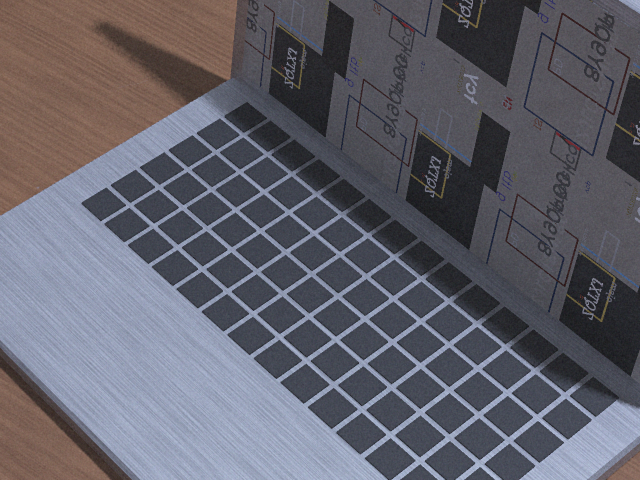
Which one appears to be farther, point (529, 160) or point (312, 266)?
point (312, 266)

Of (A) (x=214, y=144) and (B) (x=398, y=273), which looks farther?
(A) (x=214, y=144)

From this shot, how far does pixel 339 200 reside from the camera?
890 mm

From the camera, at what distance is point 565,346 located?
0.83 metres

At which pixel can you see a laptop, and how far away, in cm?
[356,254], 86.6 cm

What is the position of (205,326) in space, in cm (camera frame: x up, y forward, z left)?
(-4.1, 83.5, 5.5)

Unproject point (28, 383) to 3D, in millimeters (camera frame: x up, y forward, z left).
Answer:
(-67, 822, 137)

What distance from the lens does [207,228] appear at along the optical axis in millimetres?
877

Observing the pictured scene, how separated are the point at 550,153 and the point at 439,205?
3.59 inches

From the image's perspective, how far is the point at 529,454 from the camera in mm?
789

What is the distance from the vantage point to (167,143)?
0.92m

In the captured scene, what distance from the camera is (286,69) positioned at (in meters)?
0.91

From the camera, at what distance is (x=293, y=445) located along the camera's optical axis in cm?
79.0

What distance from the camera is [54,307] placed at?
842 millimetres

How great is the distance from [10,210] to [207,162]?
4.09 inches

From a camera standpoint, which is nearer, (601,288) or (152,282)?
(601,288)

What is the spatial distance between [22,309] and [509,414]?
0.24 meters

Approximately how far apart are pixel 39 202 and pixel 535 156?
25.8 centimetres
